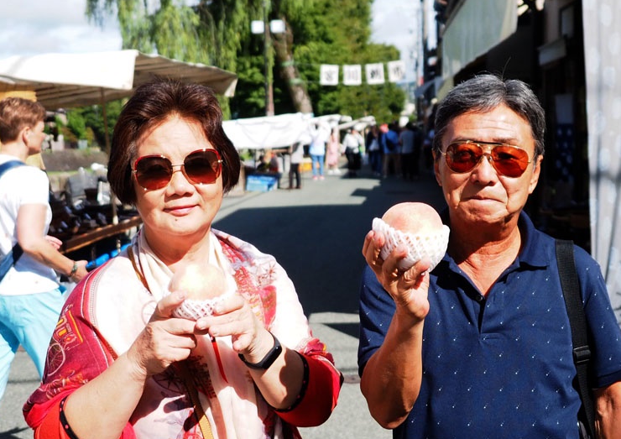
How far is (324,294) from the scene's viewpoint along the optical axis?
29.0ft

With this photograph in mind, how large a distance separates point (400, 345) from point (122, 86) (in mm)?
6931

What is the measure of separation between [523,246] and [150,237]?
0.99 meters

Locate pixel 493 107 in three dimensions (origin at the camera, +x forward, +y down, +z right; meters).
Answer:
(1.98, -0.30, 0.49)

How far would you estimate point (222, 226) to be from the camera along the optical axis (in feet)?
47.6

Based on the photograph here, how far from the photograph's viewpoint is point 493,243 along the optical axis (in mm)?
2001

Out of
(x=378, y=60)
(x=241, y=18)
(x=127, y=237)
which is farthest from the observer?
(x=378, y=60)

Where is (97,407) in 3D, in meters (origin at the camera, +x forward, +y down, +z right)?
(1.65, 0.41, -0.46)

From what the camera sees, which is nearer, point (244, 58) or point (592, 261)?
point (592, 261)

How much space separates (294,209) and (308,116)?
12716mm

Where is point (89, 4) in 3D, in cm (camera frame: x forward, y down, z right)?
(2278, -647, -664)

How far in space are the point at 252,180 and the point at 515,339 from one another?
22655 mm

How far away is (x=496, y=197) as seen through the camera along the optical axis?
1925mm

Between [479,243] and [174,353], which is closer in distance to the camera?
[174,353]

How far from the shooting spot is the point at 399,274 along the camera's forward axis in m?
1.52

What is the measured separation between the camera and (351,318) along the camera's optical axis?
7.75 meters

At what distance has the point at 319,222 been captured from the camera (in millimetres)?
15151

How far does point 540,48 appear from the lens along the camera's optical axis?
1129cm

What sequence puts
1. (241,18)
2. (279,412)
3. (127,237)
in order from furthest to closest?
(241,18) > (127,237) > (279,412)

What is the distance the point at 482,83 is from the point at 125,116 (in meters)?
0.95

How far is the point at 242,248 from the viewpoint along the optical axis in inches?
80.6

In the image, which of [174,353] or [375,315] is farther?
[375,315]

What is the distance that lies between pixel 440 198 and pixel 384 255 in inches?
626
